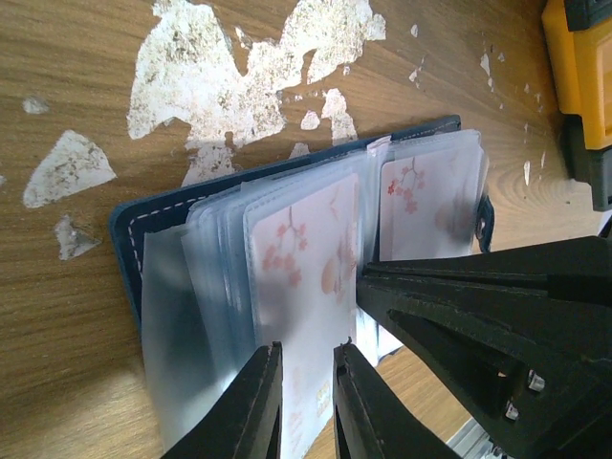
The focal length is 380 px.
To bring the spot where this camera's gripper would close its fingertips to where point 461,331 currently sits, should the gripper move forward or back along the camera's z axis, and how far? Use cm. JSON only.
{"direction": "forward", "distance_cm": 1.7}

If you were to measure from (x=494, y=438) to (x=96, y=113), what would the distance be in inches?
5.92

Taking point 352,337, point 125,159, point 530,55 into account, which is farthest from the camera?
point 530,55

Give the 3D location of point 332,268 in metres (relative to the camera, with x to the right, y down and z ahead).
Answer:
(0.009, 0.011, 0.118)

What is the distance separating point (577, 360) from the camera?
0.088 m

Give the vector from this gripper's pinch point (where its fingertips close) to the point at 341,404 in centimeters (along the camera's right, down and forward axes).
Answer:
(0.8, 0.4, -1.1)

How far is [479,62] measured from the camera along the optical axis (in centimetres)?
18.2

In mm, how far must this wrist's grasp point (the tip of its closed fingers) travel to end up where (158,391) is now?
39

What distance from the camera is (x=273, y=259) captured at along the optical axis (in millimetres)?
93

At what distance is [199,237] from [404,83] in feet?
0.345

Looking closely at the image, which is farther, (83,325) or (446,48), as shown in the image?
(446,48)

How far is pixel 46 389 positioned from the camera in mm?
81

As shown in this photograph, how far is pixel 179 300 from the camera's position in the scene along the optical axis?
87 millimetres

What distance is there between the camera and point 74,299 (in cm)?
8.1

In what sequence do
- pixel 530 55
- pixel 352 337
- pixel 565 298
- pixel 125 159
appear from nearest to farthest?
pixel 125 159 < pixel 565 298 < pixel 352 337 < pixel 530 55

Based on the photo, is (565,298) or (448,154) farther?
(448,154)

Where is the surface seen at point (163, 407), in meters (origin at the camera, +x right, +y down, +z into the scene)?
(-0.037, 0.046, 0.098)

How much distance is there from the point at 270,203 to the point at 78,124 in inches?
1.67

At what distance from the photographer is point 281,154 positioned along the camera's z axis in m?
0.111

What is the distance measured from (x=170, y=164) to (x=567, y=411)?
118 mm

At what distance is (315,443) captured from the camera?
0.522 ft

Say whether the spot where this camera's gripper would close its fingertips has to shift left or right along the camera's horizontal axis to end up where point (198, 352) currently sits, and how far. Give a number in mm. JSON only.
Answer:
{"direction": "left", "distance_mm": 28}

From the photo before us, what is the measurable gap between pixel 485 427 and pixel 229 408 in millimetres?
106

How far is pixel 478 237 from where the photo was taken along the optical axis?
0.190 metres

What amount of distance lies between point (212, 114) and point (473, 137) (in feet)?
0.407

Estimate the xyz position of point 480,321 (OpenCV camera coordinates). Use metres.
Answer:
(0.050, 0.025, 0.106)

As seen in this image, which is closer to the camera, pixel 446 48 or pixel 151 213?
pixel 151 213
